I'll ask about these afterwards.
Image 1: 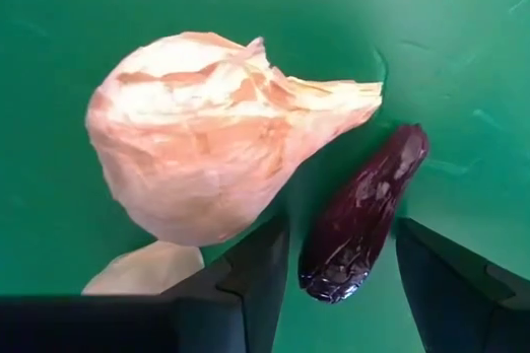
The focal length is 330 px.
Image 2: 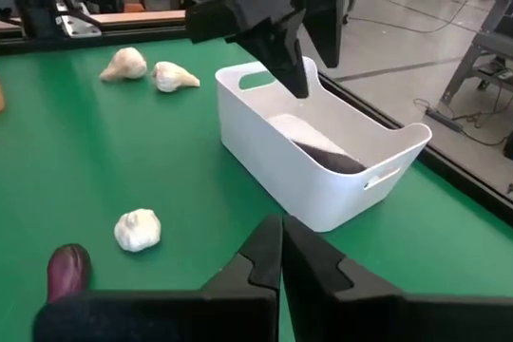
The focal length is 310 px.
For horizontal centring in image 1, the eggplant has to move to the left.
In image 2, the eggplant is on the left.
